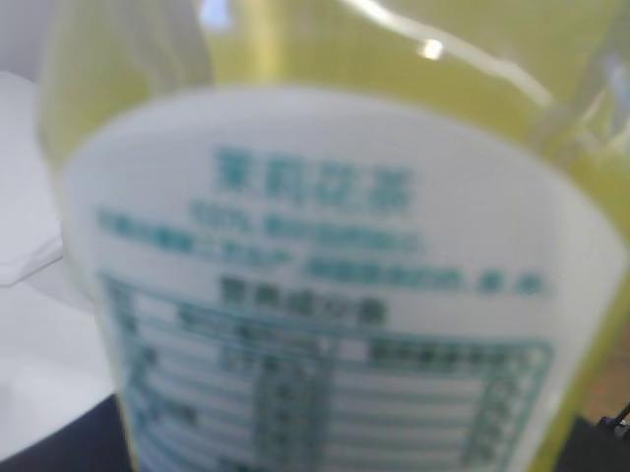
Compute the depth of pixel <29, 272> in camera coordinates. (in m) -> 0.550 m.
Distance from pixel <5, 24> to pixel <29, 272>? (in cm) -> 57.8 cm.
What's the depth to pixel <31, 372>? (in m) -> 0.449 m.
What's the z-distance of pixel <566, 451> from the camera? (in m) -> 0.065 m.
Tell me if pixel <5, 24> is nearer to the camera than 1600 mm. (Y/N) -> Y.
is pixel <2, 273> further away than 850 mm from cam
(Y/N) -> N.
